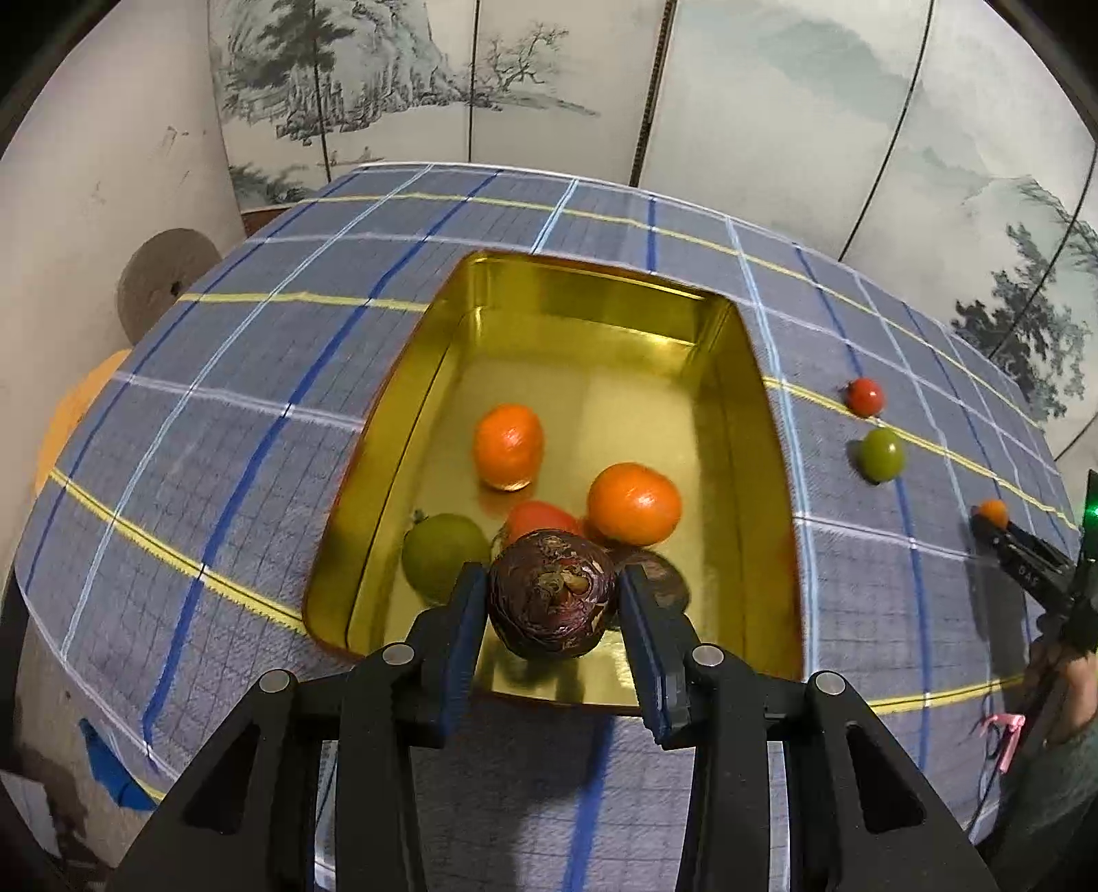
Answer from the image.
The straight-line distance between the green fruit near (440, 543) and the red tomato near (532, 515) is 0.04 metres.
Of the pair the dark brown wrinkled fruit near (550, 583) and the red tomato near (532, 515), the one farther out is the red tomato.
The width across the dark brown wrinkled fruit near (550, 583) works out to 0.03 metres.
